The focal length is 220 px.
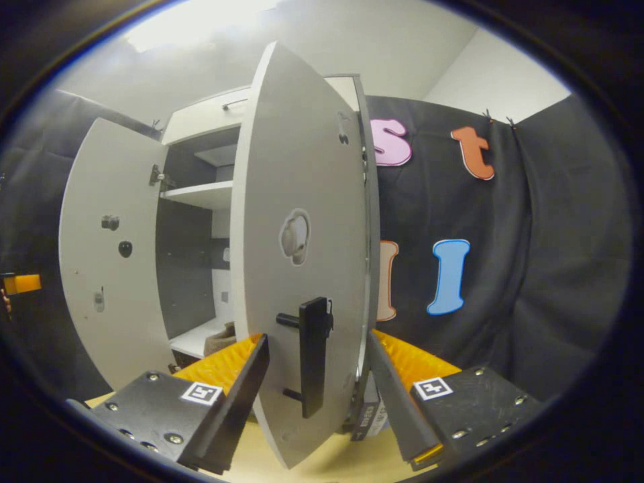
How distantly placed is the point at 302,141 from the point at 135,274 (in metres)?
0.48

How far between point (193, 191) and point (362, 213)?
1.275ft

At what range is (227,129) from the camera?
40.8 centimetres

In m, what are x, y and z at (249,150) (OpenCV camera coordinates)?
(-0.052, -0.075, 0.137)

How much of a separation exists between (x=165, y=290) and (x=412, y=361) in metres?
0.60

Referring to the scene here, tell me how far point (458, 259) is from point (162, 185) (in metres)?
0.94

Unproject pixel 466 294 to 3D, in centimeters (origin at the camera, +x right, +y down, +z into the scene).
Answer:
(52.6, 21.1, 63.4)

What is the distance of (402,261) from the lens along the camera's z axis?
2.190 feet

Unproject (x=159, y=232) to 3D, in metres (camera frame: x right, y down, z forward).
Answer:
(-0.421, -0.030, 0.448)

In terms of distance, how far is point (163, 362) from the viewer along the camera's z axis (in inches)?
14.76

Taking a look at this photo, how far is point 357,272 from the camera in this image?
0.33m

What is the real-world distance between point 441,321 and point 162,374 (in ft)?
2.70

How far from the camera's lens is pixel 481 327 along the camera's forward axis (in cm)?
61.9

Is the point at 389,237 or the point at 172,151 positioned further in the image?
the point at 389,237

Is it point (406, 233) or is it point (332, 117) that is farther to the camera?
point (406, 233)

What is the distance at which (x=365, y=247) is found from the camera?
360 millimetres

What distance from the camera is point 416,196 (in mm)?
664

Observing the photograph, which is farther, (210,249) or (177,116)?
(210,249)

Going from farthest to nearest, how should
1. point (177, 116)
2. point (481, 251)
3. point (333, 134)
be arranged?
point (481, 251)
point (177, 116)
point (333, 134)

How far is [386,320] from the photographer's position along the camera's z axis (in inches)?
26.50

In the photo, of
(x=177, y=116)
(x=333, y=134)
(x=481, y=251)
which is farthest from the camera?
(x=481, y=251)

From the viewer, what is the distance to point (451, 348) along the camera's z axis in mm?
643

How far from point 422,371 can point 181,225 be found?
2.190 ft
